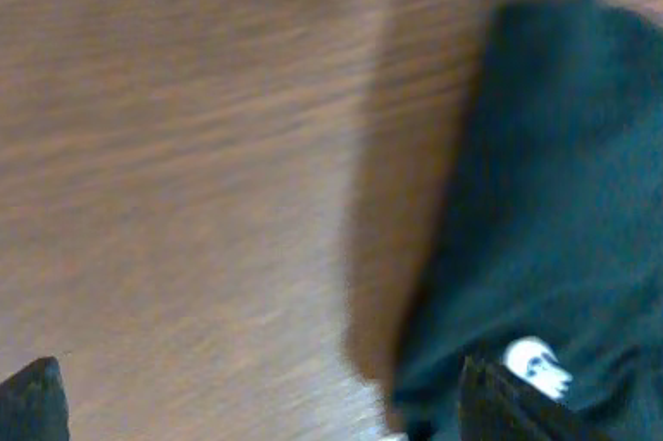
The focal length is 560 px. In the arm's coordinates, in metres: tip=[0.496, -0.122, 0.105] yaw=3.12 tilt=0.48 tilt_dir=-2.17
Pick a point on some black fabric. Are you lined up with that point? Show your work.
Black fabric: at (631, 202)
Spot straight below the gripper: (179, 262)
Error right in the image ≈ 0.173 m
Error up in the image ≈ 0.022 m
Image right, in the arm's axes = (cos(yaw), sin(yaw)) = (cos(3.12), sin(3.12)) = (-1.000, 0.022)
Image up, in the arm's axes = (-sin(yaw), cos(yaw)) = (-0.022, -1.000)
Move = error right · image right + error up · image up = 0.173 · (-1.000, 0.022) + 0.022 · (-0.022, -1.000) = (-0.173, -0.018) m
Goal = tip + move = (0.496, -0.122) + (-0.173, -0.018) = (0.323, -0.140) m
Distance to move = √((-0.173)² + (-0.018)²) = 0.174 m
Lined up (within 0.02 m)? 0.174 ≥ 0.02, so no
